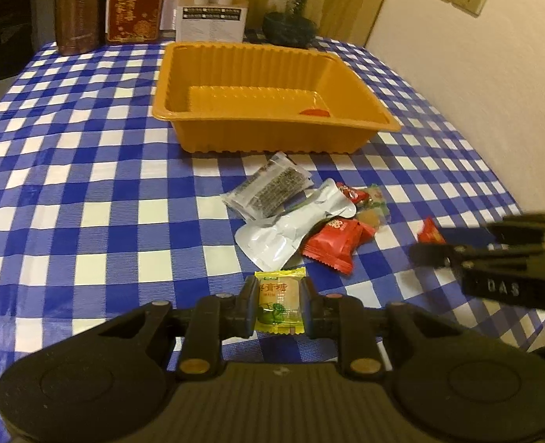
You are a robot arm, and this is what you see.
The estimated depth of pixel (508,296) from the camera is 4 inches.
Depth comparison of pixel (458,197) and pixel (288,200): the farther is pixel (458,197).
Checking pixel (521,171) against pixel (231,281), the one with less depth is pixel (231,281).
Pixel (469,16) sits 15 inches from the camera.
